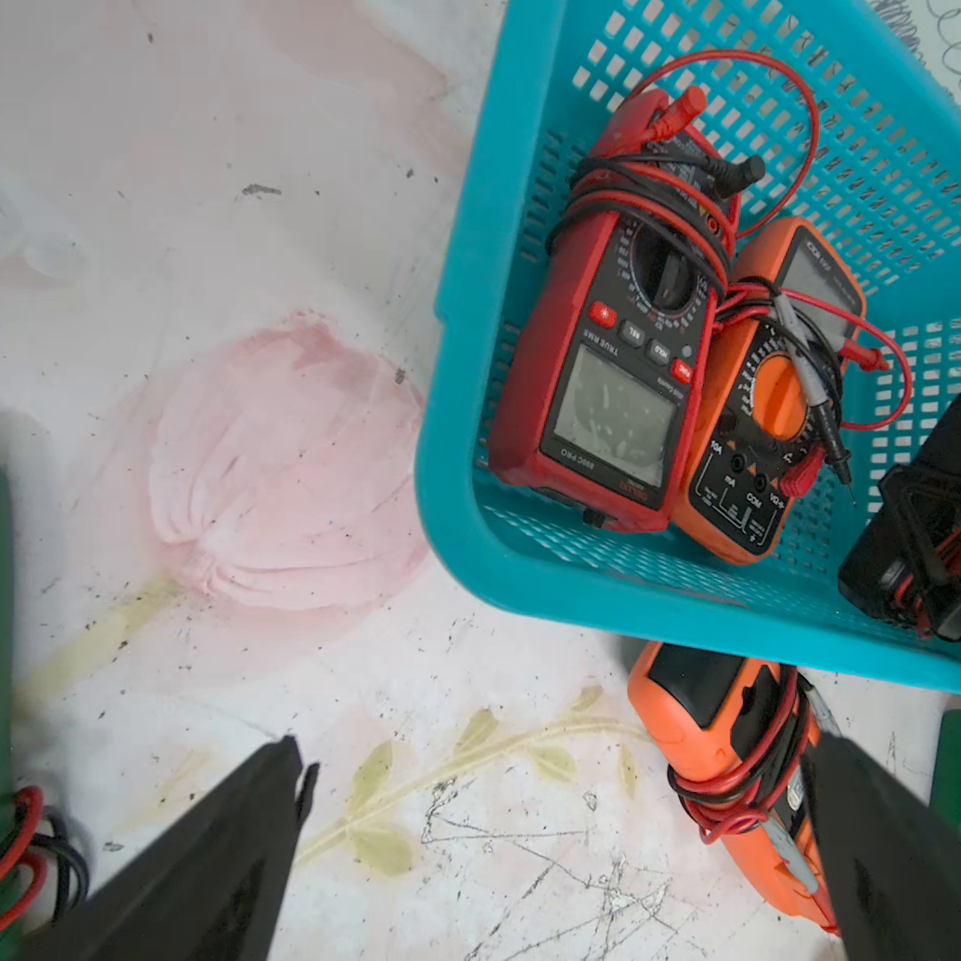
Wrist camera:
1. To slide the orange multimeter at (x=708, y=698) to the nearest side edge of the photo, which way should it move, right or left?
right
2. In a left-right flipped copy of this picture, which side would the red multimeter at (x=591, y=428) be on relative to the orange-and-black multimeter at (x=756, y=432), left or right?
right
3. Starting at the red multimeter at (x=591, y=428) and applying the offset to the orange-and-black multimeter at (x=756, y=432) twice, on which side of the orange-and-black multimeter at (x=756, y=432) do you land, right or left?
right
